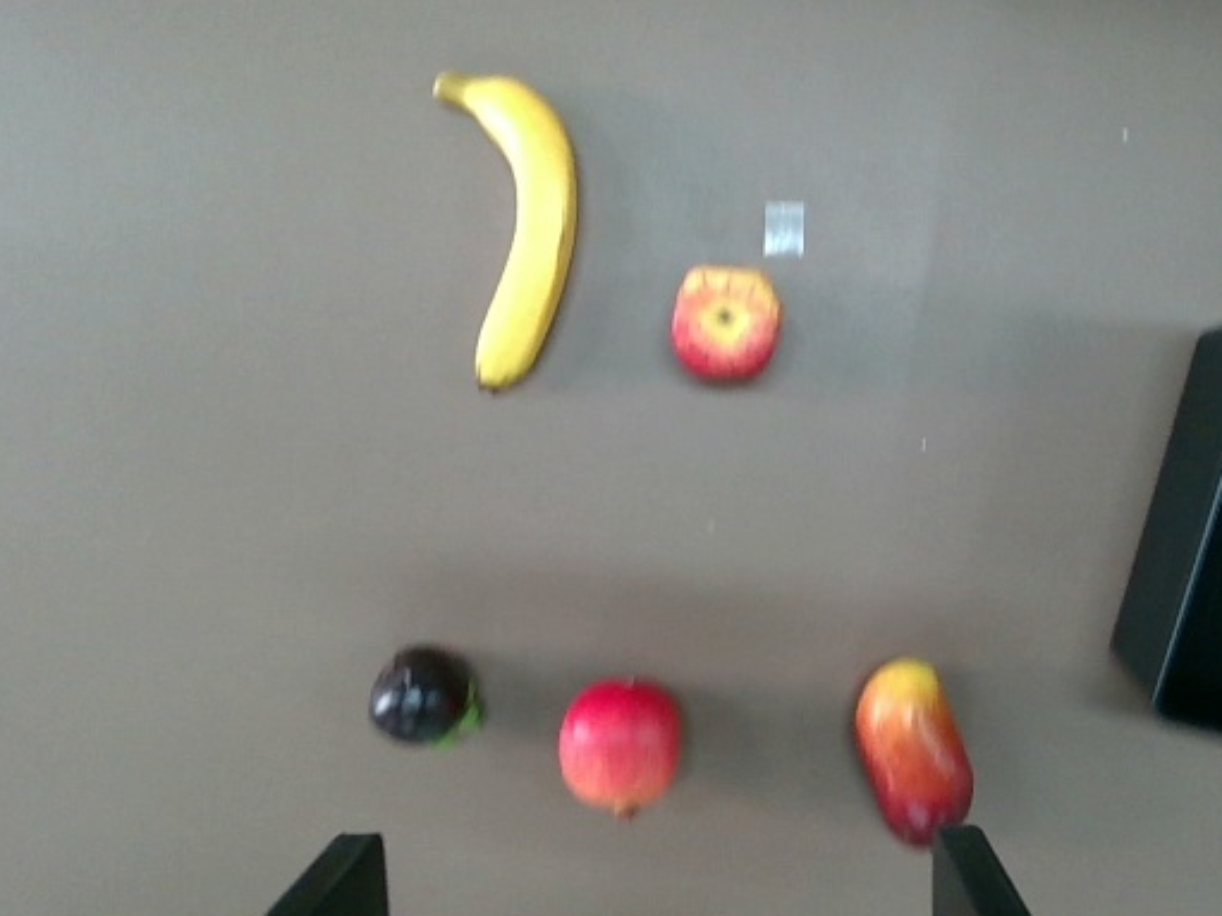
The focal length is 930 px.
gripper opening for the red round fruit at x=618, y=740 ... 7.3 centimetres
the apple at x=725, y=328 measured width ... 6.1 centimetres
